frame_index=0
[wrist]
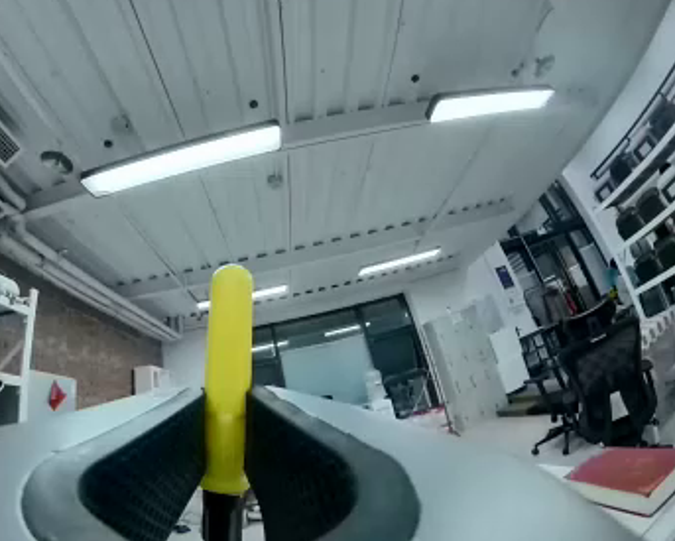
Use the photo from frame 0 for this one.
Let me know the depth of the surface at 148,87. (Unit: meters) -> Its depth is about 1.31 metres.
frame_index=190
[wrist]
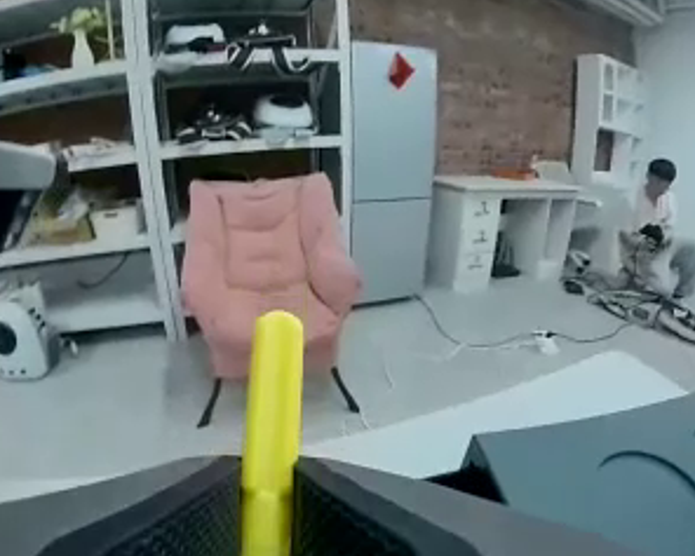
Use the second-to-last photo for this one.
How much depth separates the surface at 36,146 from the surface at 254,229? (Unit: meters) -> 1.90 metres.
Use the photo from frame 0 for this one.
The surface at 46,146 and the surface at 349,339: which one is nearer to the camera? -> the surface at 46,146
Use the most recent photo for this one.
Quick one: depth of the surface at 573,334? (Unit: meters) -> Estimated at 2.08 metres.
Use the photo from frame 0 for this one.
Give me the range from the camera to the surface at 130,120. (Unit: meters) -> Its depth is about 1.44 metres.
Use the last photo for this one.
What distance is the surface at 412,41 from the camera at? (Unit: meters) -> The surface at 412,41 sits about 2.45 metres away.
